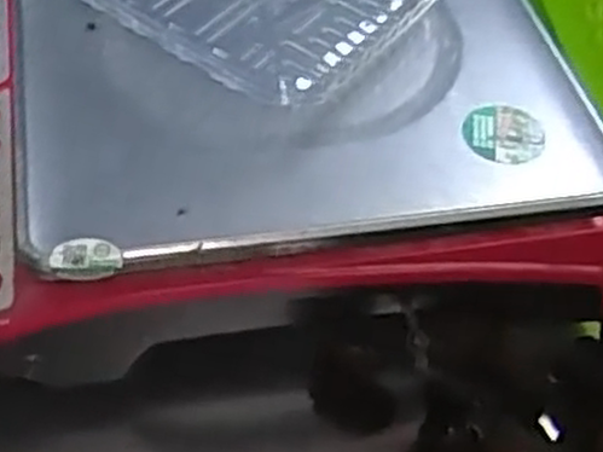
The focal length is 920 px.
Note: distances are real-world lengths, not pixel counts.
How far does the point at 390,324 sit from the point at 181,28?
0.15 meters

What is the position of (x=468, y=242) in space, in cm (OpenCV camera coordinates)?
(5.8, 0.5, 33.8)

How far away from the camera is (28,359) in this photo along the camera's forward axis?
34.3 centimetres

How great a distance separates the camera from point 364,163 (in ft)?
1.09

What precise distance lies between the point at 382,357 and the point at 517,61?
133 mm

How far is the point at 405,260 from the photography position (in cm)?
33.8

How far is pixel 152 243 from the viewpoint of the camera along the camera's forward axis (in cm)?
30.8

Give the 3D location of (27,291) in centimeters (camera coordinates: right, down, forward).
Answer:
(-9.9, 2.4, 32.2)

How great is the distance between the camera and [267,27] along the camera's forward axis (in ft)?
1.22

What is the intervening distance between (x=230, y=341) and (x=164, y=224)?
0.09 m

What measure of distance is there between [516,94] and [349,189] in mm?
77

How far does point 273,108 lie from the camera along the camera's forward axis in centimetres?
34.3

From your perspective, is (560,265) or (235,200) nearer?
(235,200)

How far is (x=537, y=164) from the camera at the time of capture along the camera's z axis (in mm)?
333

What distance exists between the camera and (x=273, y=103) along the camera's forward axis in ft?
1.14

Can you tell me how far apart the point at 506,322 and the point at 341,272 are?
0.10 meters

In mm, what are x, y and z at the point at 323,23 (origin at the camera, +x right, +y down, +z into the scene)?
(8, -82, 372)

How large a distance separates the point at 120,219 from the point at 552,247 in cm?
15.7

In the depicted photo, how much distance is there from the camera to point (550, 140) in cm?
34.0

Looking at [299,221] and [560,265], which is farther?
[560,265]
